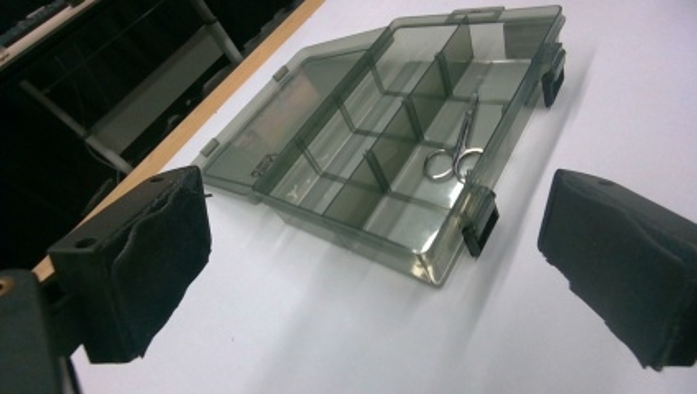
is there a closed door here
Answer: No
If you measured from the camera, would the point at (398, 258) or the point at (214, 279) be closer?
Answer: The point at (398, 258)
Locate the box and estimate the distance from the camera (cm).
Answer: (362, 164), 21 cm
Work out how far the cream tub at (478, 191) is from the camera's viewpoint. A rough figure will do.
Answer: Not in this picture
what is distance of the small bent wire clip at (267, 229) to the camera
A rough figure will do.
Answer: Not in view
